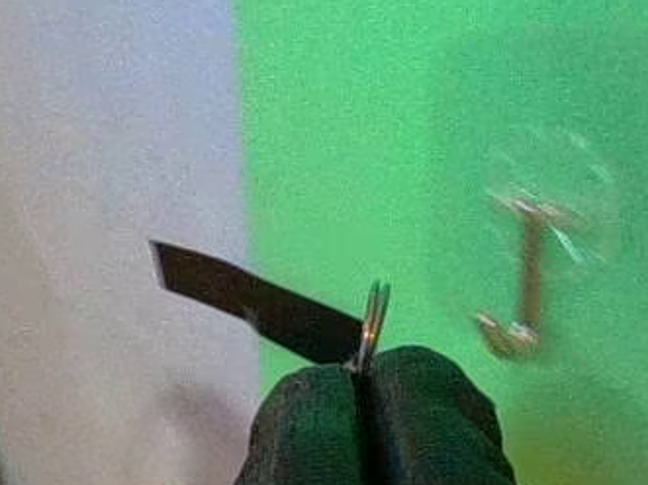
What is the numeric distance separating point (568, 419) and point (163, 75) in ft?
0.504

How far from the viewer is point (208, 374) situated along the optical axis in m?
0.260

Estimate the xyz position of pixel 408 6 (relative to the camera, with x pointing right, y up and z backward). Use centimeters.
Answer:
(1.4, 3.9, -13.6)

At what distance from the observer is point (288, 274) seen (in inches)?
7.81

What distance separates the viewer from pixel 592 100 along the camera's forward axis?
112mm

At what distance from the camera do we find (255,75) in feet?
0.615

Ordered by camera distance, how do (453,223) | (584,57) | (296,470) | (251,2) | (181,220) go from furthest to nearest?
1. (181,220)
2. (251,2)
3. (453,223)
4. (584,57)
5. (296,470)

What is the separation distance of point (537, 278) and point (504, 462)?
2.16 inches

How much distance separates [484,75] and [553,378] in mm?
49

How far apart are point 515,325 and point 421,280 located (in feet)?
0.075

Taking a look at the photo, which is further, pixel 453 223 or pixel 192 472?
pixel 192 472

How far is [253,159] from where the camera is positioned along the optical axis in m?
0.199

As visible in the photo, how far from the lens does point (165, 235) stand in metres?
0.259

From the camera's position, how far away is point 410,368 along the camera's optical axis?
0.317 feet

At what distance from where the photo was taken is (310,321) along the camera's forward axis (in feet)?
0.641

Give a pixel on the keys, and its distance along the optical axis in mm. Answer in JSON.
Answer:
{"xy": [369, 329], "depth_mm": 125}

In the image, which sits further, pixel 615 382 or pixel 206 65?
pixel 206 65

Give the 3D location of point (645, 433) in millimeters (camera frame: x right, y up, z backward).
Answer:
(47, -28, -116)
